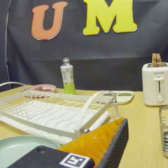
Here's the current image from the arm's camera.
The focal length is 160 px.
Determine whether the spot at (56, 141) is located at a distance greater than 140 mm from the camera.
yes

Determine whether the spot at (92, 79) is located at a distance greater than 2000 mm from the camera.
no

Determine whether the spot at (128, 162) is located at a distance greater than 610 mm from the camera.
no

